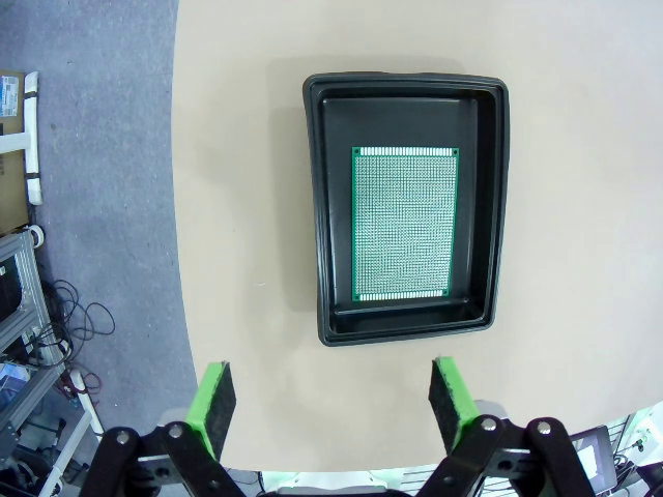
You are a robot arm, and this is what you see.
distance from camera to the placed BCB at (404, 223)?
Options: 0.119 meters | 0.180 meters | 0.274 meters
0.274 meters
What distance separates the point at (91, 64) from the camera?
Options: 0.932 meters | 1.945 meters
0.932 meters
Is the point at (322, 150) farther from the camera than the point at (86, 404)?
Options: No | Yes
No
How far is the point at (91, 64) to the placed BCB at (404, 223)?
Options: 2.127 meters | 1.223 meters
1.223 meters
